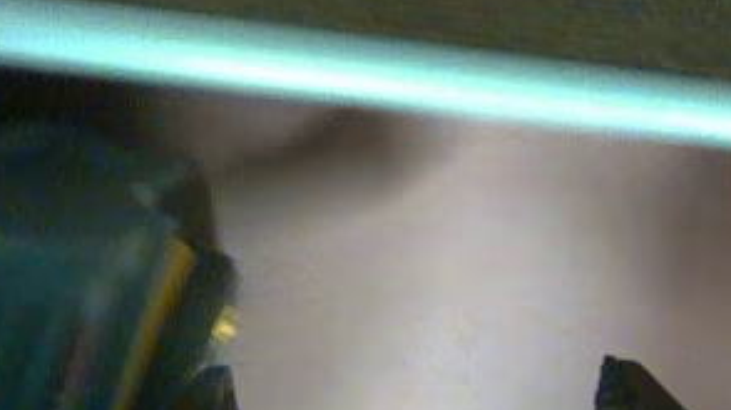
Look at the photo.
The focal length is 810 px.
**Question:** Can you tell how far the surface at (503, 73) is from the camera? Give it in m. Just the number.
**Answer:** 0.128

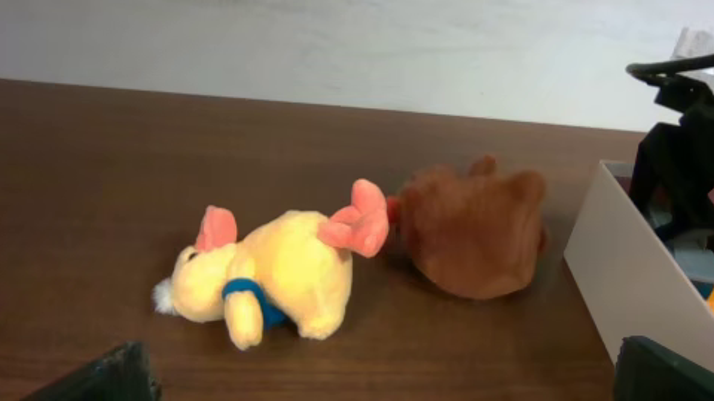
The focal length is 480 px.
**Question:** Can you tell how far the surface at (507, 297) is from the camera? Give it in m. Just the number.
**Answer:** 0.353

